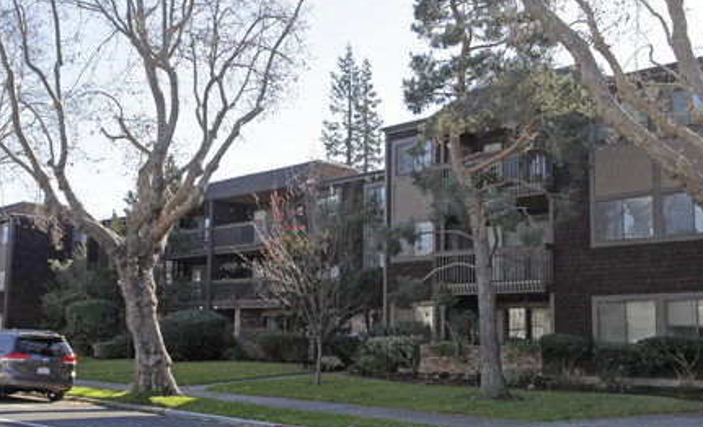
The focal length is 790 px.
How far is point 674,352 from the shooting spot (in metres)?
20.1

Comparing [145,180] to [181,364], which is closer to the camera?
[145,180]

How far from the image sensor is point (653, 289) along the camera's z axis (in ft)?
69.3

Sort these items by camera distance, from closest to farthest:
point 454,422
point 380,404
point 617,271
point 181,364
point 454,422
point 380,404
point 617,271
point 181,364

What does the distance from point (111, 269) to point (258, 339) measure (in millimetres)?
10162

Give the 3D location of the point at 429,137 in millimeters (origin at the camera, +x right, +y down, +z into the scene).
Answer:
(1945, -1876, 19467)

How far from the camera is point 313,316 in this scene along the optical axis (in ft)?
73.6

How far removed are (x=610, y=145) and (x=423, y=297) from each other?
23.3 ft

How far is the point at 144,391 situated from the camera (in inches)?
772

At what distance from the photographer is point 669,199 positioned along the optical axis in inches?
834

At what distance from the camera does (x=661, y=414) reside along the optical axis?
16.1 metres

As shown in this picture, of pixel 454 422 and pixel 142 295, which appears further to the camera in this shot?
pixel 142 295

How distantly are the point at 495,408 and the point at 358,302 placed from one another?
12493mm

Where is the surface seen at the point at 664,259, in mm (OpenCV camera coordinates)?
(8507, 1262, 20968)

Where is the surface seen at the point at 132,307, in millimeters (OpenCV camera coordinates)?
(-5412, 2333, 19875)

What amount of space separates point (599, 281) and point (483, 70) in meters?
7.52

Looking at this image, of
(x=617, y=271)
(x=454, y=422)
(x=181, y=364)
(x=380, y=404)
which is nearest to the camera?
(x=454, y=422)

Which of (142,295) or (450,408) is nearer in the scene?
(450,408)

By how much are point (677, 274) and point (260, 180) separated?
2232 centimetres

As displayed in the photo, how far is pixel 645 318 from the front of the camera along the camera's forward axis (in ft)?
70.1

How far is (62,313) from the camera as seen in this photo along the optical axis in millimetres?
41245

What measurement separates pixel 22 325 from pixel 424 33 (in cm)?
3850

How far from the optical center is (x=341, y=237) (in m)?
25.0
